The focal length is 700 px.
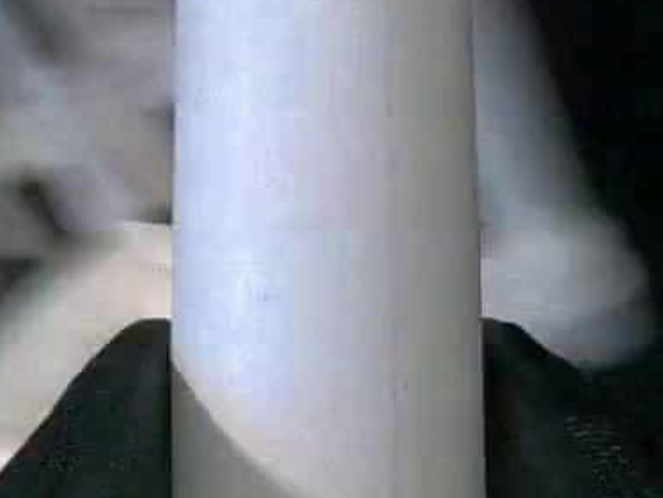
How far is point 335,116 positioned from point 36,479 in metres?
0.052

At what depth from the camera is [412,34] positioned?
0.088 meters

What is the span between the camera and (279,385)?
0.257 ft

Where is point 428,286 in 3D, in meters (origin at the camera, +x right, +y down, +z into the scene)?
(0.011, 0.004, 0.084)

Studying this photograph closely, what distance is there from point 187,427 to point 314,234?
0.091 ft

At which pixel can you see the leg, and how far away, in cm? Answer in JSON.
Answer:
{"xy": [318, 215], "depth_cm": 8.2}

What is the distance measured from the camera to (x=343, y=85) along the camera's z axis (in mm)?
84

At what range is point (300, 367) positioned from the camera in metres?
0.078

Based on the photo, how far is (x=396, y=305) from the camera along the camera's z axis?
0.268ft

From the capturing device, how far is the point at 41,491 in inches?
2.53

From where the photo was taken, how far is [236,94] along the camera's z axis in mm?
86

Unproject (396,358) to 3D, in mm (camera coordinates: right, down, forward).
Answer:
(7, 13, 80)

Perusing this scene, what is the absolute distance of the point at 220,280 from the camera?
0.271ft

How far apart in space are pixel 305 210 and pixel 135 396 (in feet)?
0.096

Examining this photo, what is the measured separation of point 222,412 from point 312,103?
3.8 centimetres
